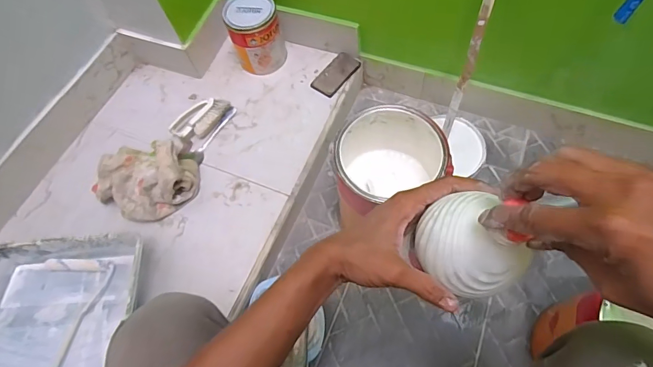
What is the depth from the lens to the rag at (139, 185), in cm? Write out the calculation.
Opposite edges: (93, 185), (200, 185)
Real size across the line of sight ≈ 20.0 cm
Size in pixels = 200 − 93 = 107 px
Focal length ≈ 400 px
Depth = focal length × real size / size in pixels = 400 × 20.0 / 107 = 74.8 cm
